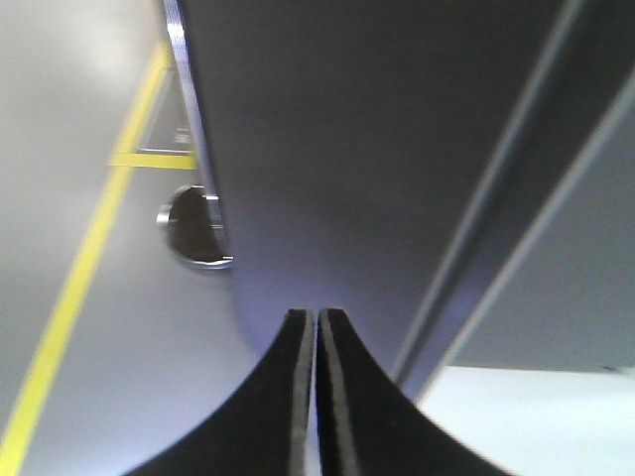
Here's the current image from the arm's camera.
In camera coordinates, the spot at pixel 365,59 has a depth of 34.6 cm.
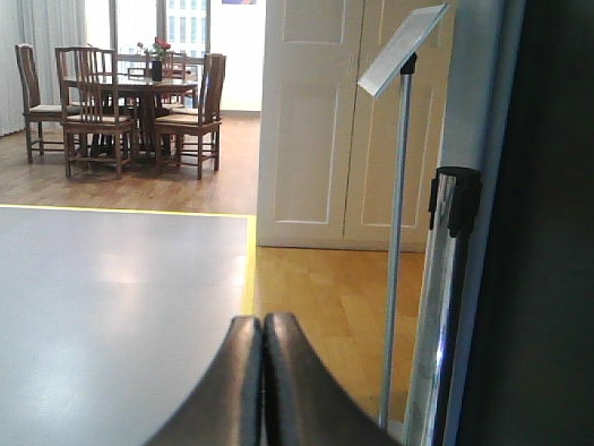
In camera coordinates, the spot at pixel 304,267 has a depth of 283.2 cm.
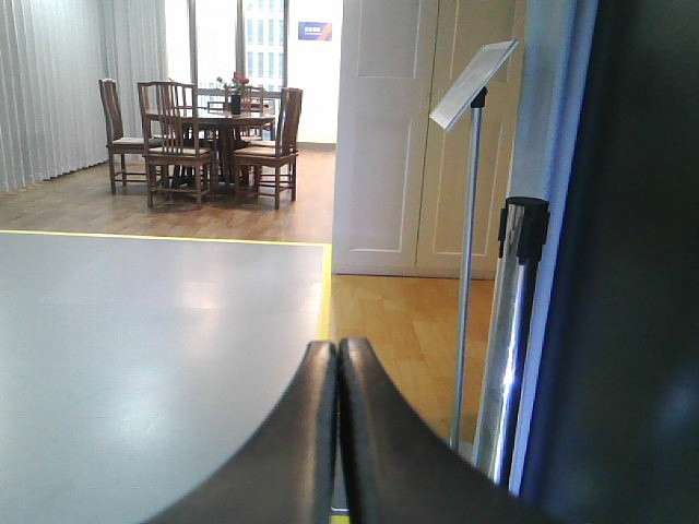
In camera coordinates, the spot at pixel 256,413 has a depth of 179.1 cm.
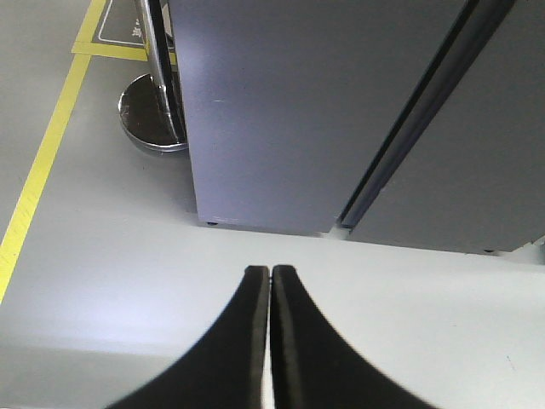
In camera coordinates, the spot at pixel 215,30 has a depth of 59.6 cm.
